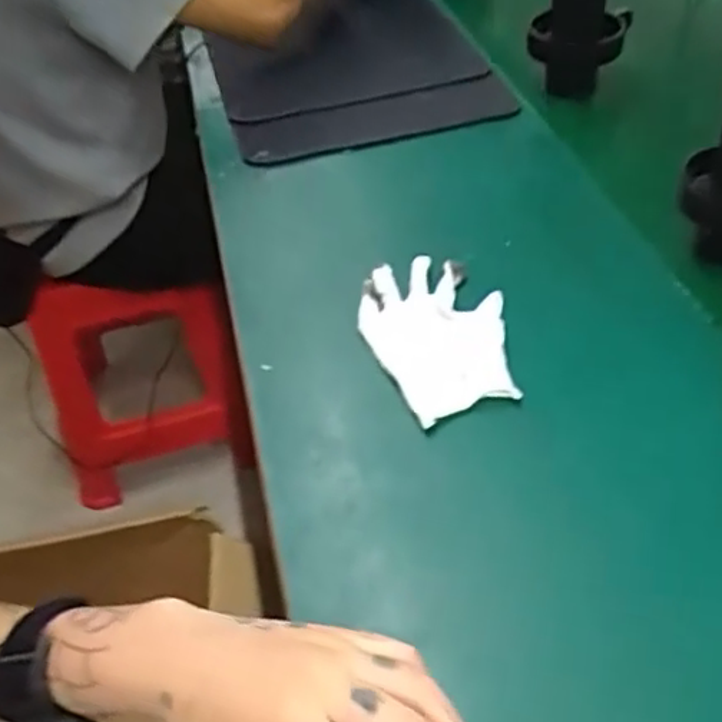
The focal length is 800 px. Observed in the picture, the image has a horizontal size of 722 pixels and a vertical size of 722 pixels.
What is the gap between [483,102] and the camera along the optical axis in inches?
32.75

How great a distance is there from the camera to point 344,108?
0.861m

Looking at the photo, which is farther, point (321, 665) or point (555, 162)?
point (555, 162)

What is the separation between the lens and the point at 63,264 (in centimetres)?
107.9

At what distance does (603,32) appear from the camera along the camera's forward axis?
78.6 centimetres

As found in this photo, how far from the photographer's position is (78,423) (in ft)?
4.139

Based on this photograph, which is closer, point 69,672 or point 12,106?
point 69,672

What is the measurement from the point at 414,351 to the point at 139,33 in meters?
0.550

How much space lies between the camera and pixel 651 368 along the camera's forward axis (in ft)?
1.889

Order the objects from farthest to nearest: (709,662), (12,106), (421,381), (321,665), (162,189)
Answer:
(162,189)
(12,106)
(421,381)
(709,662)
(321,665)

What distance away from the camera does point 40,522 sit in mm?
1423

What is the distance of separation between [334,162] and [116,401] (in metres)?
0.936

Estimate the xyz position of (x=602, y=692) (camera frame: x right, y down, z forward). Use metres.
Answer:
(0.135, 0.185, 0.445)

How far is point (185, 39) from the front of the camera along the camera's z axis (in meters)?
0.934

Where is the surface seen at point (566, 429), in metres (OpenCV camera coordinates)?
(0.140, 0.046, 0.542)

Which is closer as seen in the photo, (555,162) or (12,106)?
(555,162)

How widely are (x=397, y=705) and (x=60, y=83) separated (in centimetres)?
78.6

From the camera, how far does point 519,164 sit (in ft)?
2.471

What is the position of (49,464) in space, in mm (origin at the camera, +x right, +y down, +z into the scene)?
(-579, 193, 1492)

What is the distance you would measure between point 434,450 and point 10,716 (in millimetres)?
286

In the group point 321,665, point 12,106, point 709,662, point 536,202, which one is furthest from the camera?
point 12,106

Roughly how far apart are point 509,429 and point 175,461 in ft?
3.289

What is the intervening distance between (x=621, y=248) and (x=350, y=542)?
335 millimetres
